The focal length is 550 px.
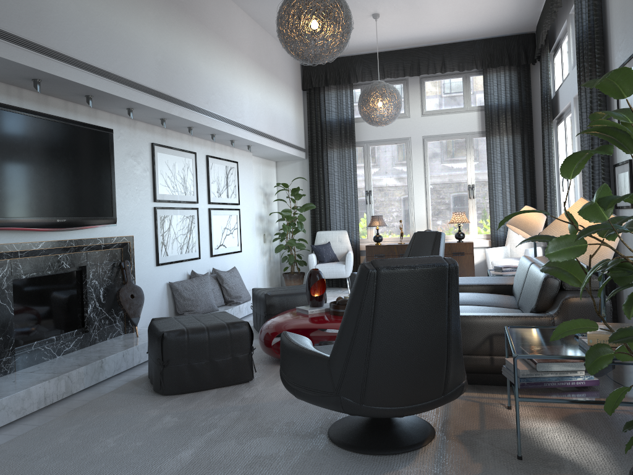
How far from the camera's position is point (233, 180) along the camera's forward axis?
6457mm

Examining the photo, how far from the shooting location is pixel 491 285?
4363 mm

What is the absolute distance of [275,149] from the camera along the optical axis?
6.85m

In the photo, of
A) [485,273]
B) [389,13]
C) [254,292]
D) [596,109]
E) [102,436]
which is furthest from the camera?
[485,273]

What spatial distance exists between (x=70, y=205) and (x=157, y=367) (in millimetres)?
1286

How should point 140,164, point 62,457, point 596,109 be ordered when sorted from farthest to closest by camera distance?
point 140,164 → point 596,109 → point 62,457

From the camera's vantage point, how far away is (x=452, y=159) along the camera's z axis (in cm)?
756

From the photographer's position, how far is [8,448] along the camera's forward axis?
8.13ft

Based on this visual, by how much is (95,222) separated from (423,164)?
16.1 ft

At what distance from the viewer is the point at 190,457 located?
2295 mm

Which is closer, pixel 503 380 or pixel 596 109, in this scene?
pixel 503 380

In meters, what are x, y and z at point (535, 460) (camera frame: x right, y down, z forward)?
(0.85, 0.95, 2.12)

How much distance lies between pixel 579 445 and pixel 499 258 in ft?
15.8

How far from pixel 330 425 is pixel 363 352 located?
2.36ft

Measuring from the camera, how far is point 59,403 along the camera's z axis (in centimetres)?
311

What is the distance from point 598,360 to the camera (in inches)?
61.3

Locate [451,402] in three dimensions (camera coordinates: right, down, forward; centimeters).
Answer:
(69, 96, 280)

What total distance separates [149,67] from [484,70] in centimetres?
476

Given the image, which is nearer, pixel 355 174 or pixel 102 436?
pixel 102 436

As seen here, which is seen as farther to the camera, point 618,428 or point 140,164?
point 140,164

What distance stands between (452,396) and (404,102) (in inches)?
237

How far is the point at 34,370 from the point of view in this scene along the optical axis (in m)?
3.27

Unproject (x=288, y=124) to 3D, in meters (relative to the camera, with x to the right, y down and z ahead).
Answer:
(-0.37, -1.23, 7.37)
